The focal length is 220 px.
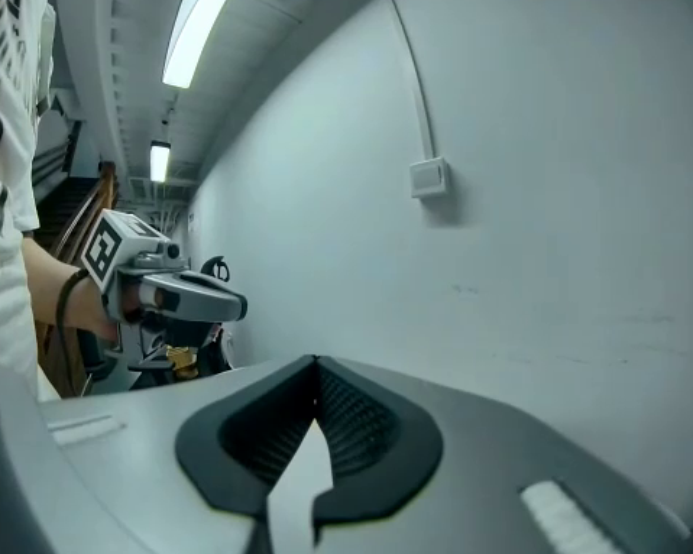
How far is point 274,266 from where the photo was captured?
3.678ft

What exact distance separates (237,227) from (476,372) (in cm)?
162.8

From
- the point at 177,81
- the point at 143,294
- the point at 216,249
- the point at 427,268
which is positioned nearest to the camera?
the point at 143,294

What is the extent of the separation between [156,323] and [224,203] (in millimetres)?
1891

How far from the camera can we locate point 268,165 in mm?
1100

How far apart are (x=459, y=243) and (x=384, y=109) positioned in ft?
1.562

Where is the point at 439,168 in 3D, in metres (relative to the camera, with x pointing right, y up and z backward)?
(0.224, 0.249, -0.466)

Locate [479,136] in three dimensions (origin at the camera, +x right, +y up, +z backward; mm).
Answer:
(327, 319, -424)

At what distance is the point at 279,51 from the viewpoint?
95.9 cm

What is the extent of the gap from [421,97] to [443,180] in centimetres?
27.4

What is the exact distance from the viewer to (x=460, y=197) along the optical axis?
48.5 cm

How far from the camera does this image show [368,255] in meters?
0.697

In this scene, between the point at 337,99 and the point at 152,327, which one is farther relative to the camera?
the point at 337,99

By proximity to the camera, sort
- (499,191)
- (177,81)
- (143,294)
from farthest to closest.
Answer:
(177,81) → (499,191) → (143,294)

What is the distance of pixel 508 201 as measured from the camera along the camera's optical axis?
41.5 cm

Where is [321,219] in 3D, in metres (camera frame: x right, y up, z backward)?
(-0.094, 0.226, -0.828)

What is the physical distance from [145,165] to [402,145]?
393.5 cm

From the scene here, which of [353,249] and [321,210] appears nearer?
[353,249]

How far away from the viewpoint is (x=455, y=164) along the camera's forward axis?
1.569ft

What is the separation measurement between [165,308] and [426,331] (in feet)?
1.907

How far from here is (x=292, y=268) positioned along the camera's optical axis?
0.999m

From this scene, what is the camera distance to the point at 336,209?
76.9 cm

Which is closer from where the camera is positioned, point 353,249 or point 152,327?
point 152,327
